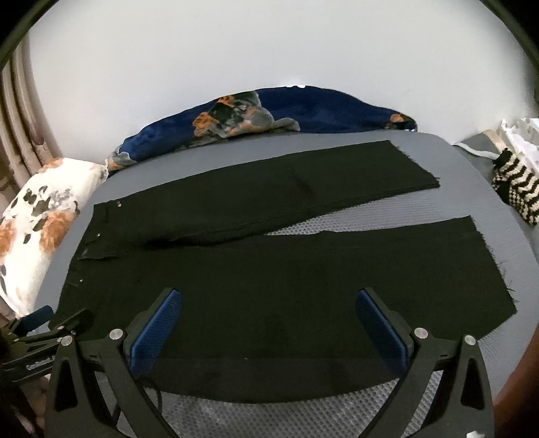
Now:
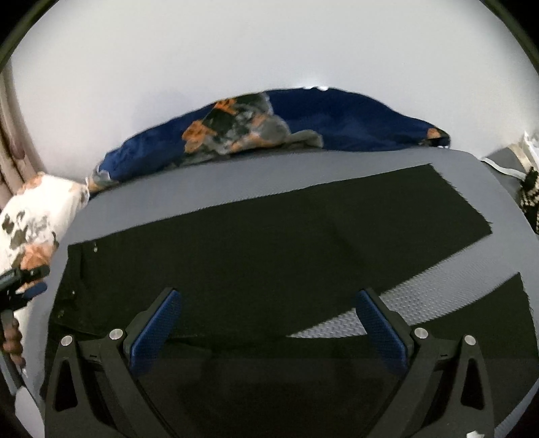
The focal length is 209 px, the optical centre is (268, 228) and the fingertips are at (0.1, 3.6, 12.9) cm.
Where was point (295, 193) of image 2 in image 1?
[276, 159]
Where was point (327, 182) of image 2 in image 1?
[299, 152]
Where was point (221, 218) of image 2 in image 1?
[220, 176]
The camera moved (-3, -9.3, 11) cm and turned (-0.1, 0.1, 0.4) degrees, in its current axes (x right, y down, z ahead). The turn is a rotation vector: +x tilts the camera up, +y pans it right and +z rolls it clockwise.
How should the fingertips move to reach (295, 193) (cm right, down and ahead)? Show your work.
Match in image 1: (276, 159)
Lens distortion: too large to triangulate
Estimated depth ≈ 31.4 cm
Right of the camera ≈ 4.2 cm
Down from the camera ≈ -5.4 cm
From the fingertips = (right, down, depth) - fingertips = (4.2, -5.4, 31.4) - (0.1, 3.6, 12.9) = (4.1, -9.0, 18.5) cm
Between the fingers? no
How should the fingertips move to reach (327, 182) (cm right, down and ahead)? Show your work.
Match in image 1: (299, 152)
Lens distortion: too large to triangulate
Estimated depth ≈ 32.6 cm
Right of the camera ≈ 9.7 cm
Down from the camera ≈ -7.6 cm
From the fingertips = (right, down, depth) - fingertips = (9.7, -7.6, 32.6) - (0.1, 3.6, 12.9) = (9.6, -11.2, 19.7) cm
Between the fingers? no
